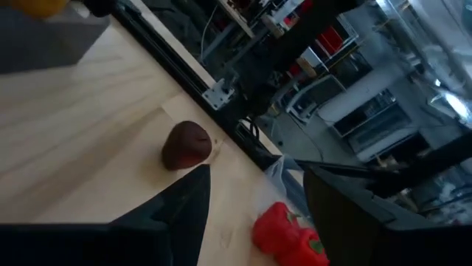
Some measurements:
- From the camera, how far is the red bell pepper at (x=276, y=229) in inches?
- roughly 15.0 in
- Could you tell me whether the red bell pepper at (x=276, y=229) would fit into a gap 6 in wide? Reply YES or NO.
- YES
